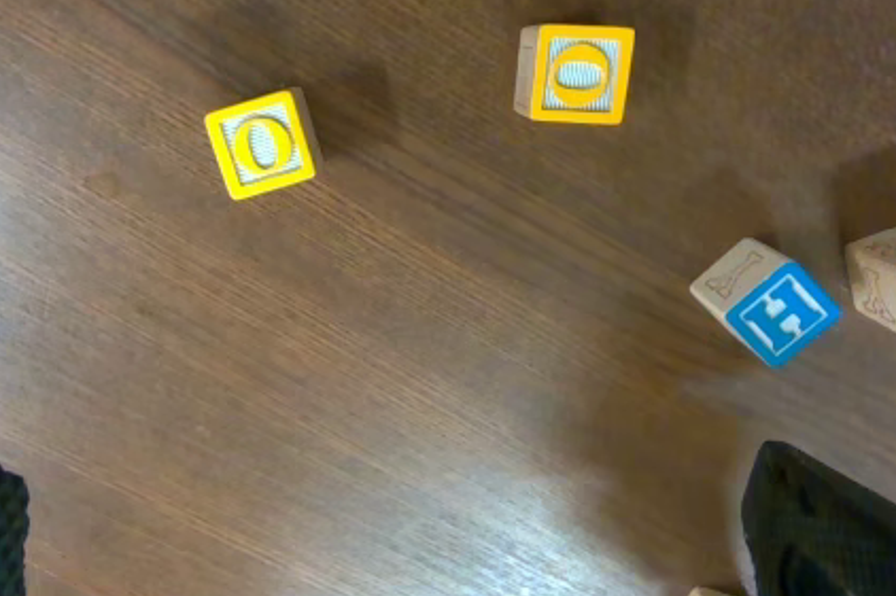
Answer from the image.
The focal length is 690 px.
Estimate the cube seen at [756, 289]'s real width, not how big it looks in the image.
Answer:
I'd say 4.1 cm.
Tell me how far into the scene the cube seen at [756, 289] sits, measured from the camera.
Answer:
Depth: 23.8 cm.
